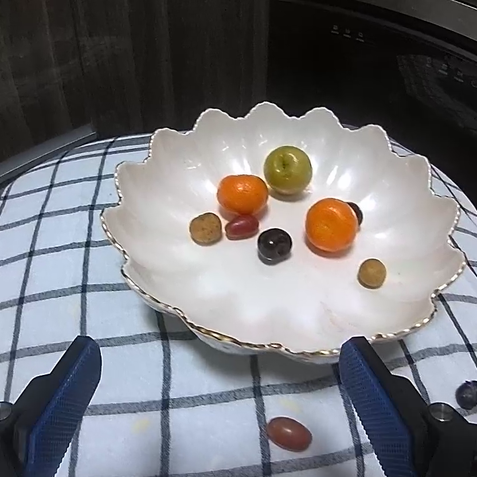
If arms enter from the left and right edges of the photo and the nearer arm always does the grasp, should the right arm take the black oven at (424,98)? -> yes
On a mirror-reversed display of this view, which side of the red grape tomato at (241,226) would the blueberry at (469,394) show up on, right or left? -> left
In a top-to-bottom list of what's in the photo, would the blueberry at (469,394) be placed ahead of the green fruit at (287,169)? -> no
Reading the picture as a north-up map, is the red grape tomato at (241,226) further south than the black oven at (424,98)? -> yes
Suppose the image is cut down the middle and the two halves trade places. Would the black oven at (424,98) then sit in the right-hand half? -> no
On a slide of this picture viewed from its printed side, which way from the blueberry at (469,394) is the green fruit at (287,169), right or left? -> left
